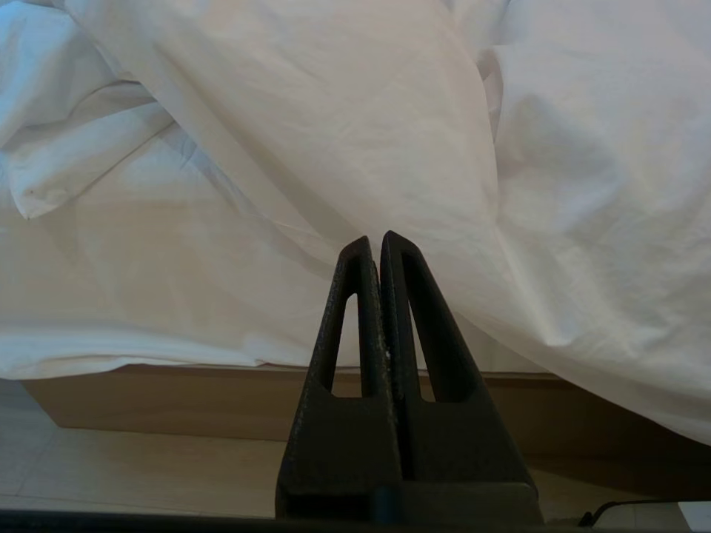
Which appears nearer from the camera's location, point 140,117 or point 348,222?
point 348,222

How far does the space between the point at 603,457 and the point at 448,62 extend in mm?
657

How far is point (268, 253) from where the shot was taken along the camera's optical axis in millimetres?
474

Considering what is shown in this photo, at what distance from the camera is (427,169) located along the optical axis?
1.109 ft

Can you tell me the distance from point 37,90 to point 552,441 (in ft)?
2.576

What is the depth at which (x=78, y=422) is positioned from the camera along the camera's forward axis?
2.792 feet

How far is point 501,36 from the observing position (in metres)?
0.428

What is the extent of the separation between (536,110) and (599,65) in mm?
67

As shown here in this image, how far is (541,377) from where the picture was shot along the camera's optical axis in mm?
531

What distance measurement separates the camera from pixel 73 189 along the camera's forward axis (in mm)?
462

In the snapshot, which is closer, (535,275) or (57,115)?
(535,275)

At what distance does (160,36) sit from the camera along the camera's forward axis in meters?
0.340

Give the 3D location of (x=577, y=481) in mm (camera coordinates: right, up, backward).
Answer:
(337, -327, -731)

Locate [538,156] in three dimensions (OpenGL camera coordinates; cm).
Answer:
(13.8, 8.3, -36.8)

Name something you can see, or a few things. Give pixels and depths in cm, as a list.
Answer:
- bed [172,403]: 74.9 cm

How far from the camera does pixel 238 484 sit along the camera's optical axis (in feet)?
2.555

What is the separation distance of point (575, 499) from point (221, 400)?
553 millimetres

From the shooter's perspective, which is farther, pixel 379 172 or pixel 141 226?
pixel 141 226
